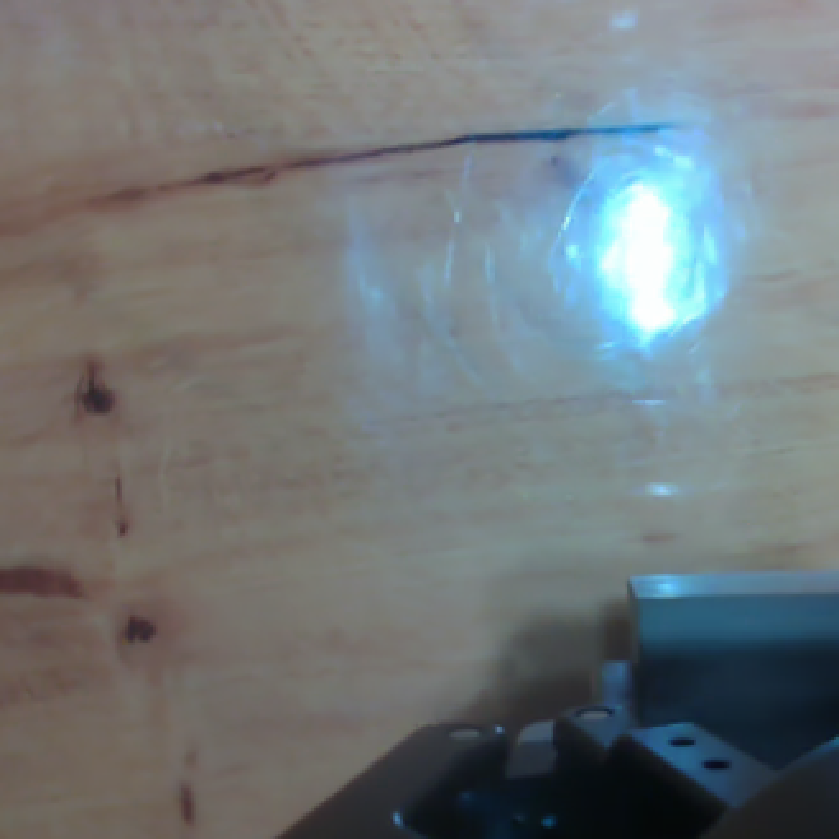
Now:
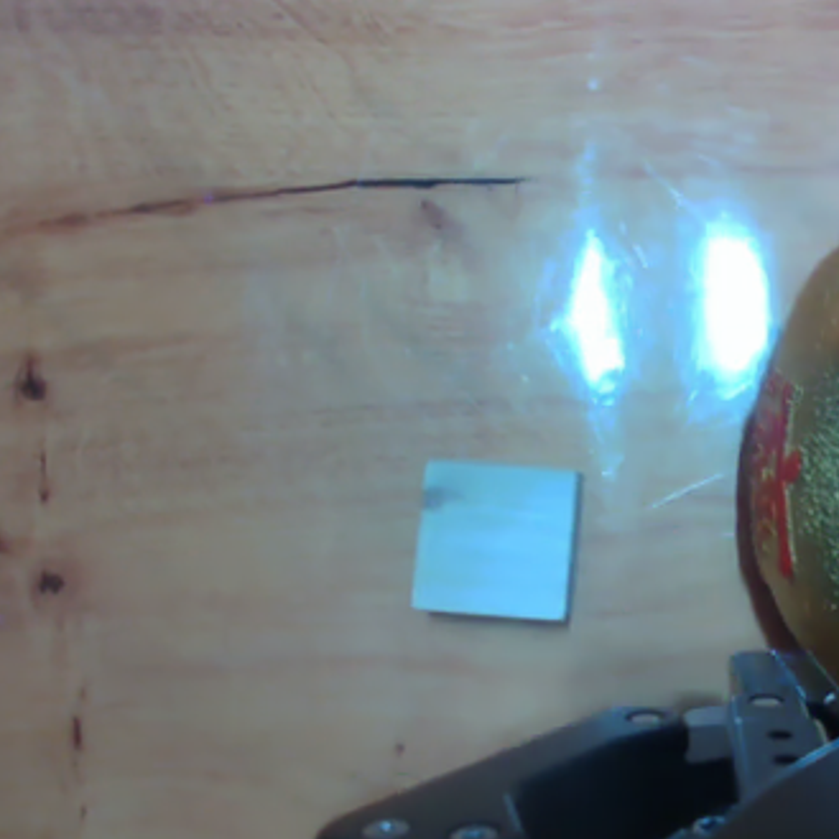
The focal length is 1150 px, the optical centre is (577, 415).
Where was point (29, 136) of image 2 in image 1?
[69, 93]
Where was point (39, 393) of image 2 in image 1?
[105, 406]
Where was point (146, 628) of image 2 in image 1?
[255, 680]
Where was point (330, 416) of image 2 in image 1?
[459, 419]
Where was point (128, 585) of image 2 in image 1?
[230, 630]
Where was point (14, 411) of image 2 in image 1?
[75, 428]
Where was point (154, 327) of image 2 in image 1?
[240, 321]
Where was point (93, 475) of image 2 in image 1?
[178, 502]
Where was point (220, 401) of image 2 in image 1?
[326, 407]
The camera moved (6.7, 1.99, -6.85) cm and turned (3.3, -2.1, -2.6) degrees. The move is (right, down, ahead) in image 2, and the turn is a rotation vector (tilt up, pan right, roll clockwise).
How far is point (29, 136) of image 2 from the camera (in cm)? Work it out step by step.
Match in image 1: (69, 93)
Lens distortion: small
Corrected for the turn = (69, 93) rotated by (-3.3, 2.1, 2.6) degrees = (139, 147)
Parallax in x = 139 − 29 = 110 px
Pixels from centre = 139 − 577 = -438 px
Depth = (focal length × move right − pixels from centre × move ahead) ÷ parallax = (1150 × 6.7 − (-438) × (-6.85)) ÷ 110 = (7705 − 3000.3) ÷ 110 = 4704.7 ÷ 110 = 42.8 cm
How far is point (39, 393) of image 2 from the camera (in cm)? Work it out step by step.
Match in image 1: (105, 406)
Lens distortion: small
Corrected for the turn = (105, 406) rotated by (-3.3, 2.1, 2.6) degrees = (153, 452)
Parallax in x = 153 − 39 = 114 px
Pixels from centre = 153 − 577 = -424 px
Depth = (focal length × move right − pixels from centre × move ahead) ÷ parallax = (1150 × 6.7 − (-424) × (-6.85)) ÷ 114 = (7705 − 2904.4) ÷ 114 = 4800.6 ÷ 114 = 42.1 cm
